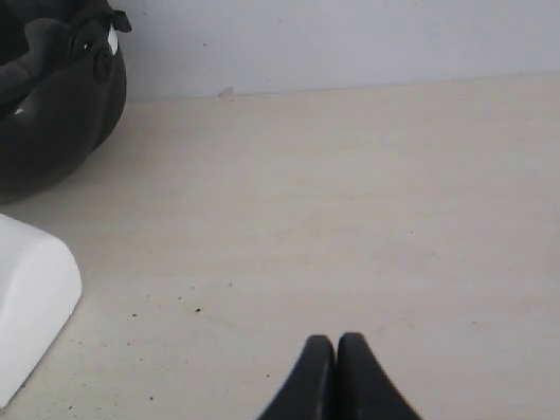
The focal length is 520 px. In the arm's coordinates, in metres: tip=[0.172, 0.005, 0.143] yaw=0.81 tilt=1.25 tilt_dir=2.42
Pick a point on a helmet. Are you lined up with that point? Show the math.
Helmet: at (48, 111)
Spot straight below the gripper: below the picture
Gap right in the picture ~ -0.240 m
Gap up in the picture ~ 0.323 m
Picture right, in the arm's axes = (cos(yaw), sin(yaw)) = (cos(0.81), sin(0.81)) = (0.689, 0.724)
Picture up, in the arm's axes = (-sin(yaw), cos(yaw)) = (-0.724, 0.689)
Move = gap right * picture right + gap up * picture up = -0.240 * (0.689, 0.724) + 0.323 * (-0.724, 0.689) = (-0.399, 0.049) m
New position = tip + move = (0.172, 0.005) + (-0.399, 0.049) = (-0.227, 0.054) m
Length of the move = sqrt((-0.399)**2 + 0.049**2) = 0.402 m
Lined up (within 0.02 m)? 0.402 >= 0.02, so no
